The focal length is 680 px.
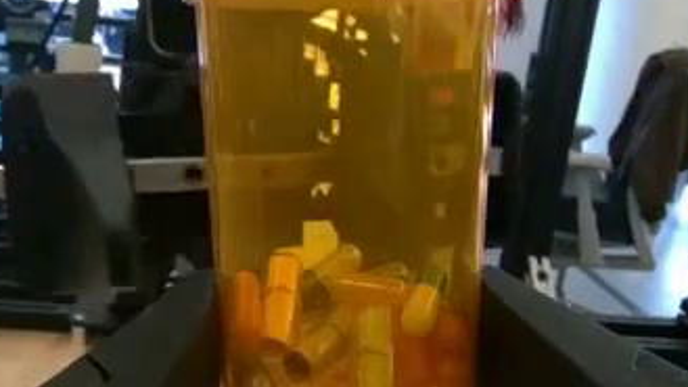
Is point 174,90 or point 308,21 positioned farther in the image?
point 174,90

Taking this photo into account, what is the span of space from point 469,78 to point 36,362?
1.878 feet

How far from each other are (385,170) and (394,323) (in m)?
0.020

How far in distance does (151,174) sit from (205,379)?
0.117 m

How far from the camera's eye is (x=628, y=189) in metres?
2.358

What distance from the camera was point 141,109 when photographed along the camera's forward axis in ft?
0.665

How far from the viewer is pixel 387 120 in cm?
8.5

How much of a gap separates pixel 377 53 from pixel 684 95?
2467 mm

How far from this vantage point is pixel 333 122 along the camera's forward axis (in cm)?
8.5

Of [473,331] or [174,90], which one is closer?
[473,331]

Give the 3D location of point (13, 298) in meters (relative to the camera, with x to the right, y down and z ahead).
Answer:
(-0.325, 0.103, 0.637)

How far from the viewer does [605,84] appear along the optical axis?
14.118 ft

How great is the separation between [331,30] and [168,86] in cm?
13.6

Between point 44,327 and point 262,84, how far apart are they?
2.010ft

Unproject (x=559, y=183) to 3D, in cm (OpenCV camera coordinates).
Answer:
(20.0, -1.0, 66.0)

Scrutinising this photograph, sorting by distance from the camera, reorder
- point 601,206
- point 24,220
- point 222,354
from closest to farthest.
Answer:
point 222,354, point 24,220, point 601,206

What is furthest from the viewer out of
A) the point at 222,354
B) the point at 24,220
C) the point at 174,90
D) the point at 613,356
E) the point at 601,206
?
the point at 601,206

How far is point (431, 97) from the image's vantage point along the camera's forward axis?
86mm

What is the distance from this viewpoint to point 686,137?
2298 millimetres

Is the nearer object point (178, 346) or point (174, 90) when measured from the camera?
point (178, 346)

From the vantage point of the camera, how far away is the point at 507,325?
9.0cm

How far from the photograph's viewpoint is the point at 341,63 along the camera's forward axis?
0.083m

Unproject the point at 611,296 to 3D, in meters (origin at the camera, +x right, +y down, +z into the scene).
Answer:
(1.081, 0.417, 2.881)
